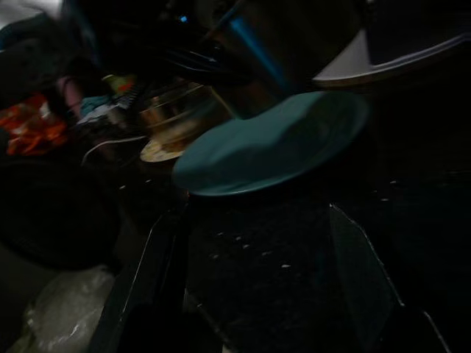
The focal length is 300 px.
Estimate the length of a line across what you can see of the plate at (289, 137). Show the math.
True size ≈ 20.4 cm
Opposite edges: (175, 182), (368, 107)
Size in pixels = √((368 − 175)² + (182 − 107)²) = 207 px
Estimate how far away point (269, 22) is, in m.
0.211
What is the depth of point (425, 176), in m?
0.195
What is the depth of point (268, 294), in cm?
16.9
